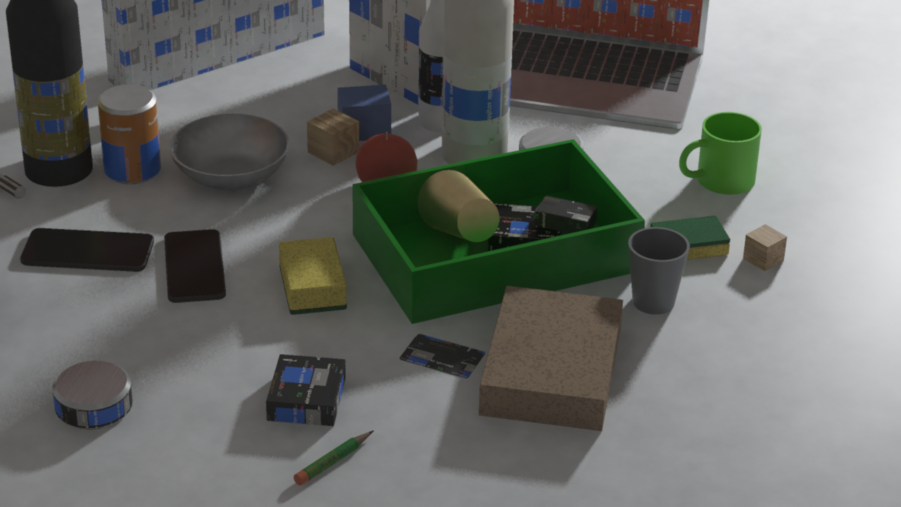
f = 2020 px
depth reading for the block at (764,247) - 2.45 m
the block at (764,247) distance from the mug at (726,153) - 0.17 m
distance camera to the marker at (329,459) - 2.14 m
d(the sponge at (312,275), the surface at (70,178)) - 0.41 m
the sponge at (312,275) depth (from camera) - 2.38 m
how much farther the mug at (726,153) is than the surface at (72,406) - 0.40 m
the surface at (71,90) distance to camera - 2.53 m
the surface at (173,20) depth estimate - 2.76 m
